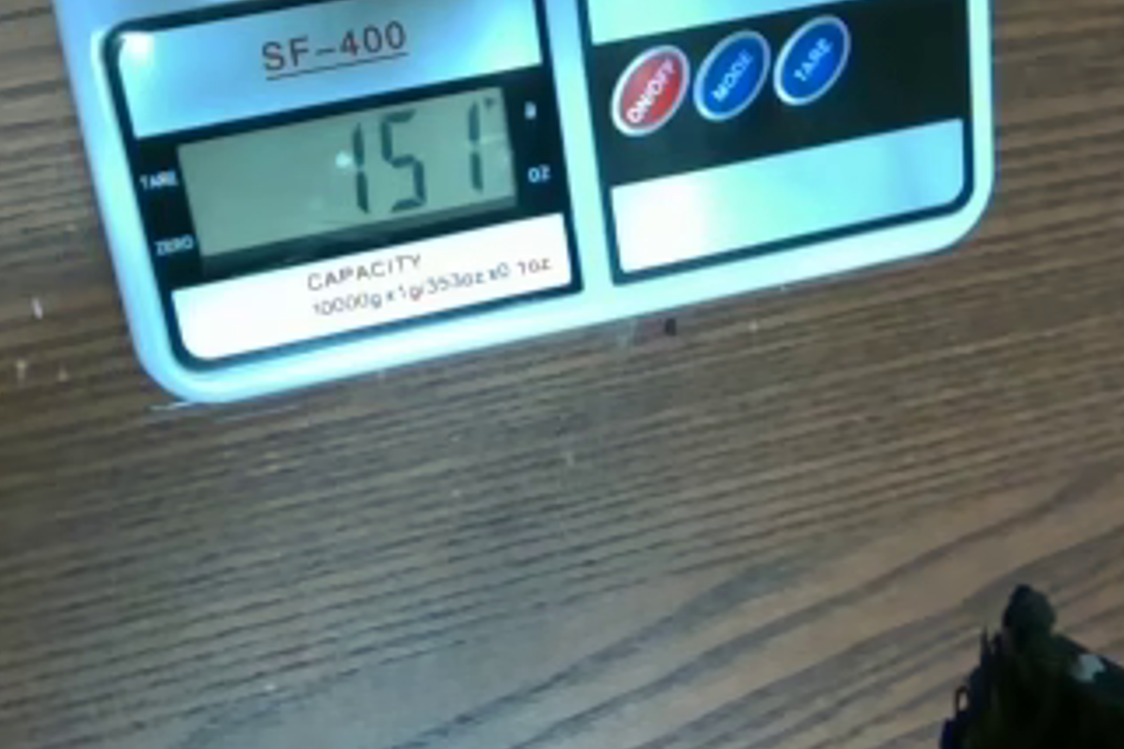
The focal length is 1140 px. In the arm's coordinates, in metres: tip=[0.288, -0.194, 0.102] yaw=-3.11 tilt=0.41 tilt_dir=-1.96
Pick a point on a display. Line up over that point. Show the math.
Display: pixel (390, 166)
Spot straight below the gripper: (343, 414)
Error right in the picture ≈ 0.005 m
Error up in the picture ≈ 0.045 m
Picture right, in the arm's axes = (cos(yaw), sin(yaw)) = (cos(-3.11), sin(-3.11)) = (-1.000, -0.032)
Picture up, in the arm's axes = (-sin(yaw), cos(yaw)) = (0.032, -1.000)
Move = error right × picture right + error up × picture up = 0.005 × (-1.000, -0.032) + 0.045 × (0.032, -1.000) = (-0.004, -0.045) m
Goal = tip + move = (0.288, -0.194) + (-0.004, -0.045) = (0.284, -0.239) m
Length of the move = √((-0.004)² + (-0.045)²) = 0.045 m
Lined up before moving (within 0.02 m)? 0.045 ≥ 0.02, so no
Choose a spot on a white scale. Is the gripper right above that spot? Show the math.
White scale: pixel (512, 96)
Spot straight below the gripper: (343, 414)
Error right in the picture ≈ 0.026 m
Error up in the picture ≈ 0.056 m
Picture right, in the arm's axes = (cos(yaw), sin(yaw)) = (cos(-3.11), sin(-3.11)) = (-1.000, -0.032)
Picture up, in the arm's axes = (-sin(yaw), cos(yaw)) = (0.032, -1.000)
Move = error right × picture right + error up × picture up = 0.026 × (-1.000, -0.032) + 0.056 × (0.032, -1.000) = (-0.024, -0.057) m
Goal = tip + move = (0.288, -0.194) + (-0.024, -0.057) = (0.264, -0.251) m
Length of the move = √((-0.024)² + (-0.057)²) = 0.062 m
Lined up (within 0.02 m)? 0.062 ≥ 0.02, so no
